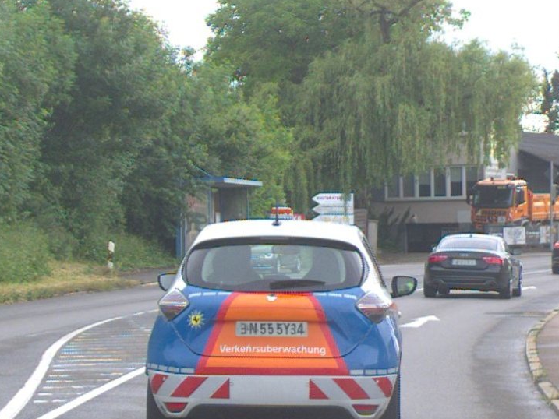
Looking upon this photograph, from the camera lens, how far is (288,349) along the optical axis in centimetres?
1689

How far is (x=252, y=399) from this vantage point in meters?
16.9

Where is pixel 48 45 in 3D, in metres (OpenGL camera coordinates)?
(-6.04, 4.27, -70.07)

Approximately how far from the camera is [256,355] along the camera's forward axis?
17.0 metres

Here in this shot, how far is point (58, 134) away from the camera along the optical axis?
69355 mm

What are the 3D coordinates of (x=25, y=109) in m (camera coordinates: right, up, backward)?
(-6.22, 2.44, -65.45)

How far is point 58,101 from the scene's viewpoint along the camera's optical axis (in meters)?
70.1

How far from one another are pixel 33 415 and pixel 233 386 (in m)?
3.78

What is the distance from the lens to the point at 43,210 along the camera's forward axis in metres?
67.6

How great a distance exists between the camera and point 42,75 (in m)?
67.6

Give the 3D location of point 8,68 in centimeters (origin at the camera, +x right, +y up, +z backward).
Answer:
(-594, 308, -5844)

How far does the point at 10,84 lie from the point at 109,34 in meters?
16.5

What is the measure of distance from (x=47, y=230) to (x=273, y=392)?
50.0 metres

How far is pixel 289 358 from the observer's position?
55.3 feet

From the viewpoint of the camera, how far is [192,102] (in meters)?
74.6
